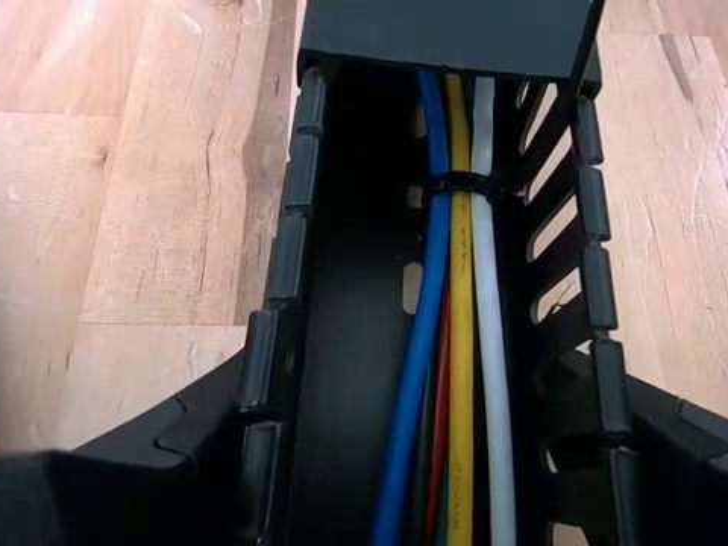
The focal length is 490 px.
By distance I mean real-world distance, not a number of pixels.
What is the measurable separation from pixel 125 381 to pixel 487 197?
87 millimetres

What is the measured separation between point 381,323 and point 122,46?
111mm

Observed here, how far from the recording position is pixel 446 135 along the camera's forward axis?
0.353 feet

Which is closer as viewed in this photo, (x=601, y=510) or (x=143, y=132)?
(x=601, y=510)

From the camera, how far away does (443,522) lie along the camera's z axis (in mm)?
89

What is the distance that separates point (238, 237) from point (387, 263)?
3.7 centimetres

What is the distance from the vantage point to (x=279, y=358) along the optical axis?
0.076 meters

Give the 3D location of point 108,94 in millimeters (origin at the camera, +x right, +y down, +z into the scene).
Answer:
(-70, -49, 135)

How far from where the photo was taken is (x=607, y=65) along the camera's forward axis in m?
0.152

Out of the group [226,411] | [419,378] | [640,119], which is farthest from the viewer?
[640,119]

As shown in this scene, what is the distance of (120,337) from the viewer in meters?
0.109

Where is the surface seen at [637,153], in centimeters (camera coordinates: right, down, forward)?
(7.8, -3.4, 13.9)

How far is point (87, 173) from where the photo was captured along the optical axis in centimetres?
12.4

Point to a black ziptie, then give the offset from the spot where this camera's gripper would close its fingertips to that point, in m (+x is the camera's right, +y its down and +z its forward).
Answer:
(455, 185), offset (0.008, -0.039, -0.005)

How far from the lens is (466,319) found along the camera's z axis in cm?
9.7

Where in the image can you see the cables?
[466, 304]

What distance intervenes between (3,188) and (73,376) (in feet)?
0.174

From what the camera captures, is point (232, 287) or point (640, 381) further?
point (232, 287)

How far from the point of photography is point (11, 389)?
0.103m
